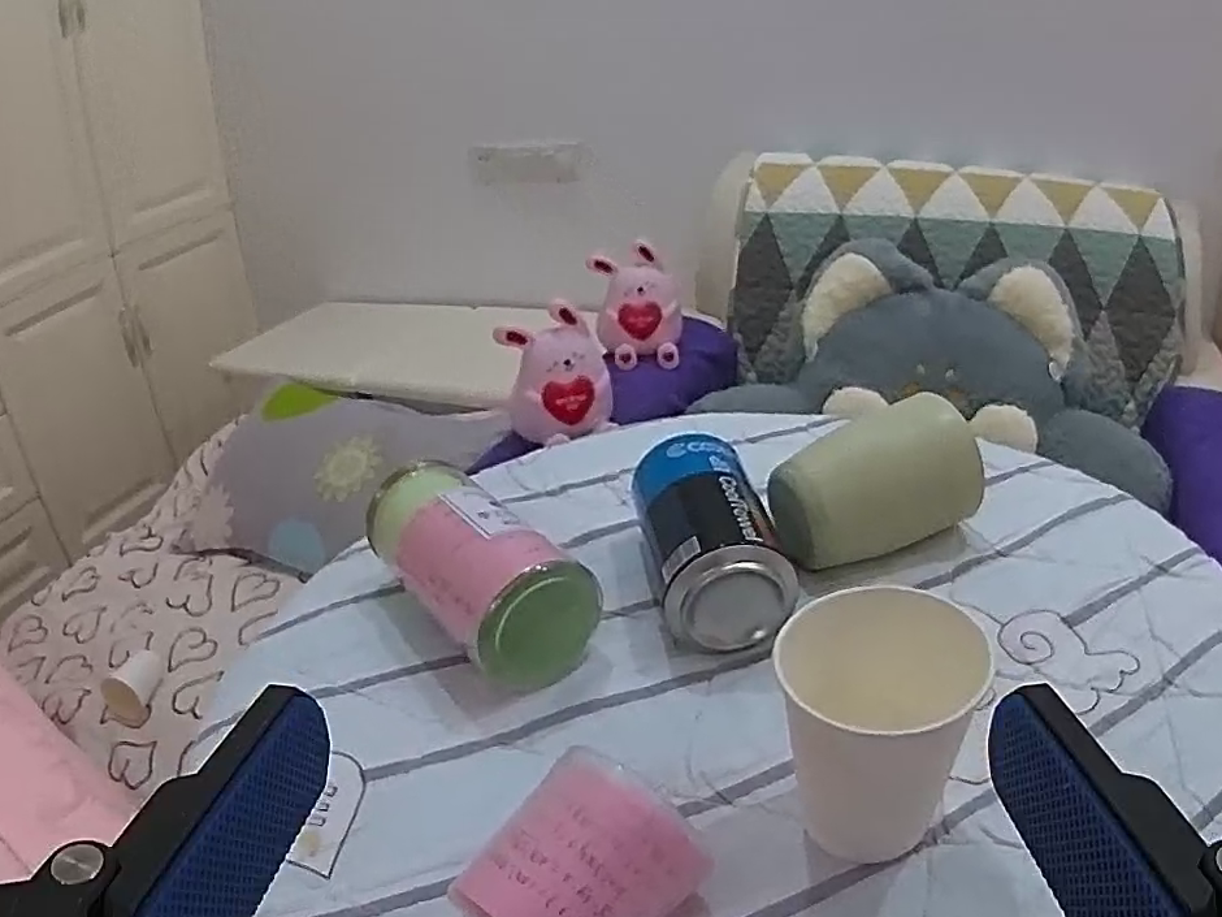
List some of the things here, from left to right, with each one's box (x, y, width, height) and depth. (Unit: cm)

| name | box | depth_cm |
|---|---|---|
| white paper cup | [100, 649, 66, 79] | 88.0 |
| gray pillow | [179, 384, 329, 194] | 118.5 |
| pink rabbit toy | [494, 299, 120, 145] | 83.9 |
| pink rabbit toy | [589, 239, 93, 130] | 103.4 |
| blue and black can | [633, 433, 167, 220] | 35.3 |
| gray plush toy | [696, 241, 477, 271] | 97.7 |
| triangle pattern cushion | [729, 153, 455, 274] | 94.6 |
| light green cup | [767, 393, 218, 177] | 40.5 |
| white paper cup | [774, 585, 219, 277] | 27.9 |

